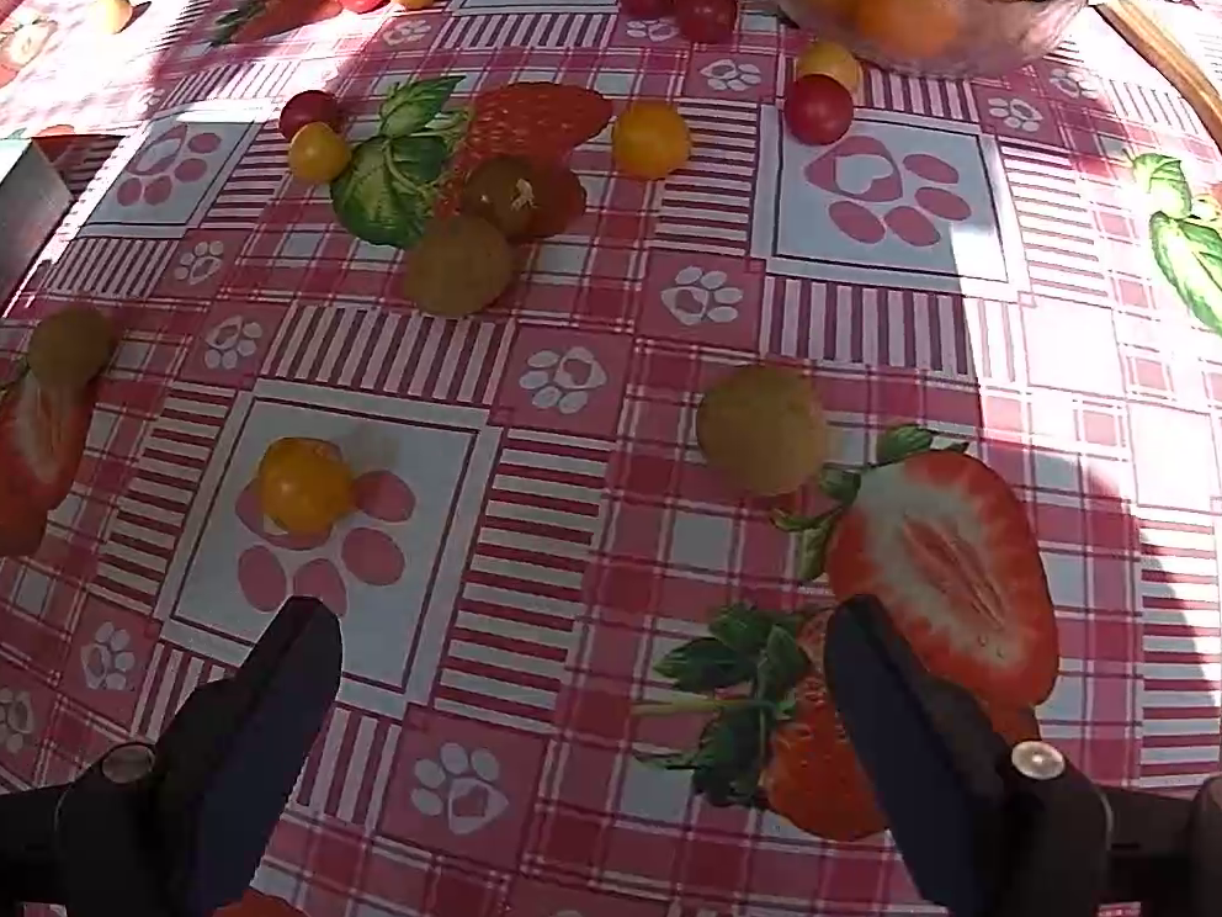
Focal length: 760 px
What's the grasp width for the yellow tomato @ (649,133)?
21 mm
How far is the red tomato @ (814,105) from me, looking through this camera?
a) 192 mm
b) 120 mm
a
